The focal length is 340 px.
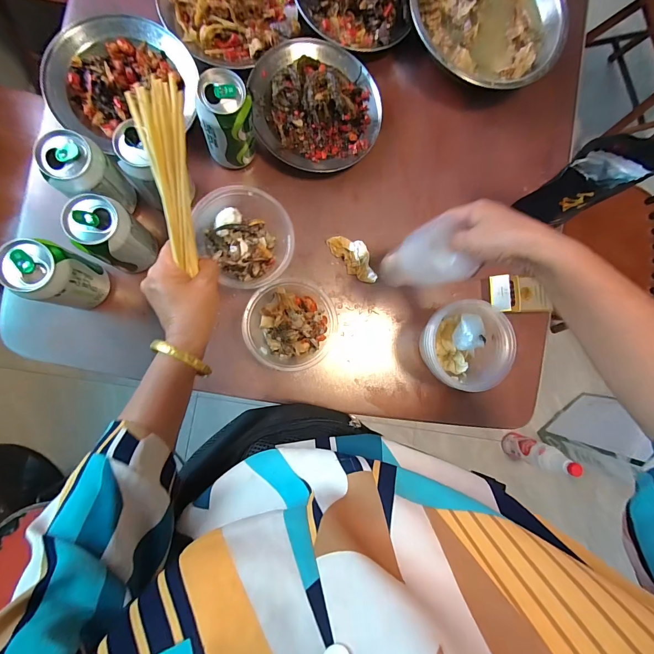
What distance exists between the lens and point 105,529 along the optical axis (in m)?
0.25

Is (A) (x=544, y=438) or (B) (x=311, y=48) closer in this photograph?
(B) (x=311, y=48)

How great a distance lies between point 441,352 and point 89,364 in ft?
1.60

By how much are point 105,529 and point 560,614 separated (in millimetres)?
283

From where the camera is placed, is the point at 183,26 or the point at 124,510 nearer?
the point at 124,510

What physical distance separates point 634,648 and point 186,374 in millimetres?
330

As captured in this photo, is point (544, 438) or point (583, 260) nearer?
point (583, 260)

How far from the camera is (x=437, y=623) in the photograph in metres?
0.15

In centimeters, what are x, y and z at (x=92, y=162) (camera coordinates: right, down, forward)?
(-25.2, -17.6, 36.4)

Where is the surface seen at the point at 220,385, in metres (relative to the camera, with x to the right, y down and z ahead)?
(-0.146, 0.080, 0.463)

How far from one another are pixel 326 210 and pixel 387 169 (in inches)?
4.77

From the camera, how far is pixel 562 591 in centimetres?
15.6

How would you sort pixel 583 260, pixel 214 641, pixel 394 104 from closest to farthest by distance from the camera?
pixel 214 641 → pixel 583 260 → pixel 394 104

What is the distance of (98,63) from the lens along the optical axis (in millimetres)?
460

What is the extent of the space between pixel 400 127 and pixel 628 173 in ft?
1.02

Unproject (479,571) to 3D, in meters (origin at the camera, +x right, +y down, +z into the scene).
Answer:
(0.079, 0.126, 0.175)

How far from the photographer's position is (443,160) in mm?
540

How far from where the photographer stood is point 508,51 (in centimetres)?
53.1

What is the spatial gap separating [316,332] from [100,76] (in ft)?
1.47

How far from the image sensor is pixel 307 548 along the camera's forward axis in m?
0.19

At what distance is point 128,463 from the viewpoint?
0.884 feet

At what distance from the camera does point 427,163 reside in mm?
536

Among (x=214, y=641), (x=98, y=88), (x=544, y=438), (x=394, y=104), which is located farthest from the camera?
(x=544, y=438)
